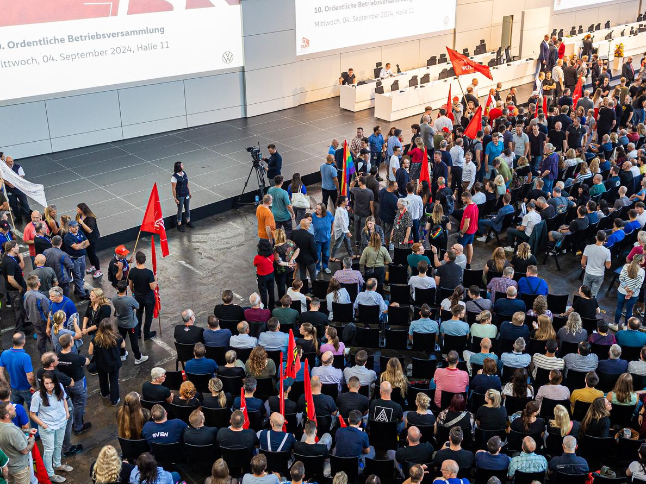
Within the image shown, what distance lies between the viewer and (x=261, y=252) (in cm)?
1028

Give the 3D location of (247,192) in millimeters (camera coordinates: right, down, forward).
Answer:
(-1555, -1028, 14600)

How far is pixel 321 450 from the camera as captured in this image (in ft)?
22.2

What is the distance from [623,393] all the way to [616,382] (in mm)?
159

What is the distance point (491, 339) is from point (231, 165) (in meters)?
9.12

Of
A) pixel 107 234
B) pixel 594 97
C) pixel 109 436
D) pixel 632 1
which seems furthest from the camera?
pixel 632 1

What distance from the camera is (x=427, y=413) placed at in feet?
23.5

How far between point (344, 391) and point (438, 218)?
15.5 feet

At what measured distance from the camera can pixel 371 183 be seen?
12.6 metres

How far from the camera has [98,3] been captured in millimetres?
16377

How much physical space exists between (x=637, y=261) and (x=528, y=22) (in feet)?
60.7

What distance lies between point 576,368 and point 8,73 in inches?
532

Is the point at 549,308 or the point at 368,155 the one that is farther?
the point at 368,155

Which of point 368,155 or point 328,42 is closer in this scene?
point 368,155

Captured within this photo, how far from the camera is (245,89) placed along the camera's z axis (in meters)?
19.5

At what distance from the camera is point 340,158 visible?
545 inches

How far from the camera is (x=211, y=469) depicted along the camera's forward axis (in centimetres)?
687

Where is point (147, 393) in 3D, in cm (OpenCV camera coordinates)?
(-186, 160, 758)

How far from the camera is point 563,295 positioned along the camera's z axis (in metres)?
9.73

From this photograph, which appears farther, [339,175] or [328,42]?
[328,42]

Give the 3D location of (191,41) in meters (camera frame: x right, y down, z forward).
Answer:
(-3.40, -5.17, 18.06)

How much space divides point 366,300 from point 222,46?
1157cm

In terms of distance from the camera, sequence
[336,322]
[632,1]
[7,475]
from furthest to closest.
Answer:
[632,1] → [336,322] → [7,475]
